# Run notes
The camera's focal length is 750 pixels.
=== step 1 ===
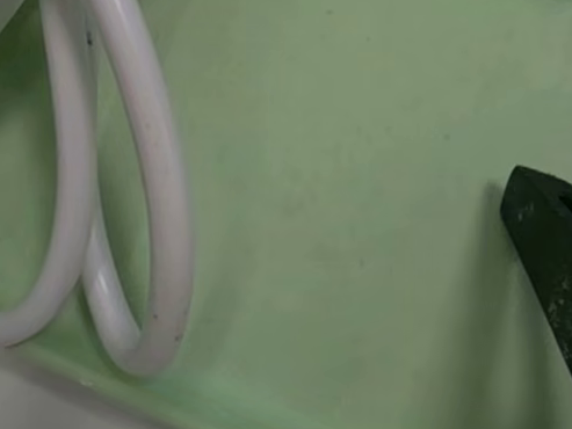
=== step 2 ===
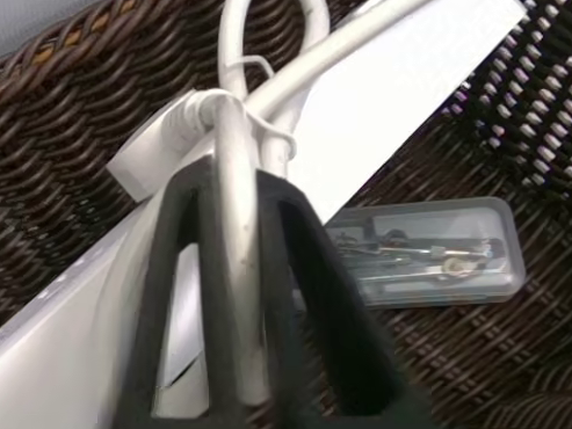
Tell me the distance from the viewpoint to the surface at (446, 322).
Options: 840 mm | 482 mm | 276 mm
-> 276 mm
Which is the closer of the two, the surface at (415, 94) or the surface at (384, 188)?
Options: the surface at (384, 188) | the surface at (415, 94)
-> the surface at (415, 94)
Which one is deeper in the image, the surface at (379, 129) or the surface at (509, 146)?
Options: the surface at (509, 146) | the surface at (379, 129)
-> the surface at (509, 146)
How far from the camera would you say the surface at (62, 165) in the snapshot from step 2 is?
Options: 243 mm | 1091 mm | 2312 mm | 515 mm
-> 243 mm
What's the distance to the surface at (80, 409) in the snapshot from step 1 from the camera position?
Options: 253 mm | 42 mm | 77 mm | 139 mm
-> 139 mm
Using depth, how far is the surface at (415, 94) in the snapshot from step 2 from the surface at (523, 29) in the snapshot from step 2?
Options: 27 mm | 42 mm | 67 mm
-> 67 mm
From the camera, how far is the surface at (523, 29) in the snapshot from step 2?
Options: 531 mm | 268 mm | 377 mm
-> 268 mm
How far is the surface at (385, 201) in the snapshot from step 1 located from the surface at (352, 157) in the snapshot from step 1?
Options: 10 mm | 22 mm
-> 10 mm
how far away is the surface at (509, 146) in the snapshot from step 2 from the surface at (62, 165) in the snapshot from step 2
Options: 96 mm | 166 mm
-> 166 mm
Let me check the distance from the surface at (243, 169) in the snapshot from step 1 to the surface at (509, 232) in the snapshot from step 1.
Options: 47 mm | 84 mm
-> 47 mm
